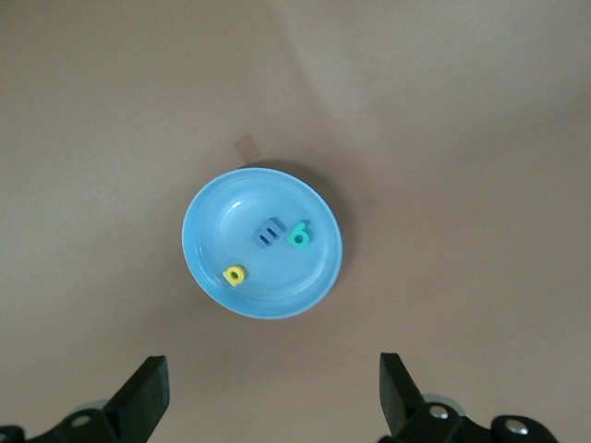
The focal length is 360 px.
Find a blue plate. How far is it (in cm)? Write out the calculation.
Position in the image: (257, 221)
Edges: (205, 187), (319, 300)
Size in the image = sqrt((319 - 205)**2 + (300 - 187)**2) = 161 px
Real size ~ 19.6 cm
Depth = focal length * real size / size in the image = 360 * 19.6 / 161 = 43.8 cm
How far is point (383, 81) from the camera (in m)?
0.38
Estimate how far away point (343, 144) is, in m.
0.41
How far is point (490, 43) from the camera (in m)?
0.36
